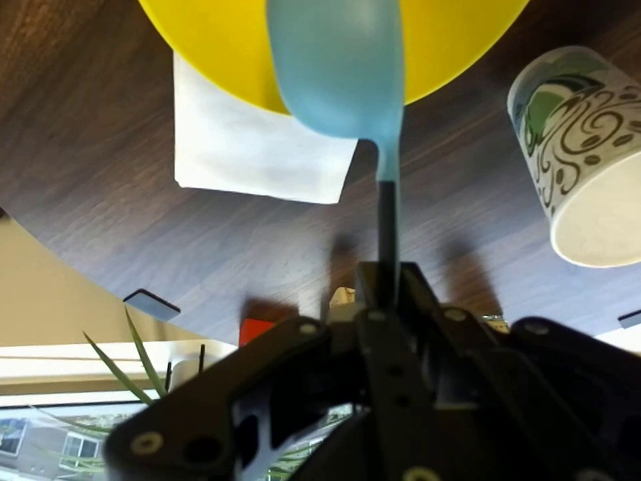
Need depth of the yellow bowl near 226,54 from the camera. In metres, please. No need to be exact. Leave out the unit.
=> 0.24
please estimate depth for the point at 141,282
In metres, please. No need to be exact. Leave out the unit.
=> 0.46
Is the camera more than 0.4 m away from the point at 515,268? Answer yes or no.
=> Yes.
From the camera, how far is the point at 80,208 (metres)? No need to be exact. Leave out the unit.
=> 0.38
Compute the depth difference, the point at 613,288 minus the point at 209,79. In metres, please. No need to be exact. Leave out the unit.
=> 0.29
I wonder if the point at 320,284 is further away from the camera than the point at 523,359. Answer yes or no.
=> Yes.
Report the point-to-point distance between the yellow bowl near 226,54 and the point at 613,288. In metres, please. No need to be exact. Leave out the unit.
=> 0.46
